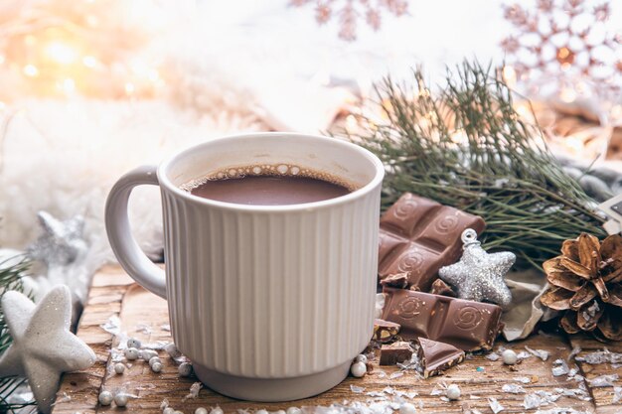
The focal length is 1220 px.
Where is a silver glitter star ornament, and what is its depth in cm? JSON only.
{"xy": [480, 273], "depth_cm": 52.7}
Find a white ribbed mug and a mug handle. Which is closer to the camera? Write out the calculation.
White ribbed mug: at (262, 266), depth ≈ 45.1 cm
Mug handle: at (124, 231), depth ≈ 50.5 cm
Compare the depths: 45.1 < 50.5
Closer: white ribbed mug
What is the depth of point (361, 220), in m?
0.462
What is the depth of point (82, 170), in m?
0.677
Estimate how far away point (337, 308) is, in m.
0.466
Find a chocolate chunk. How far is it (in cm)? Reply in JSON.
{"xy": [442, 319], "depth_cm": 51.8}
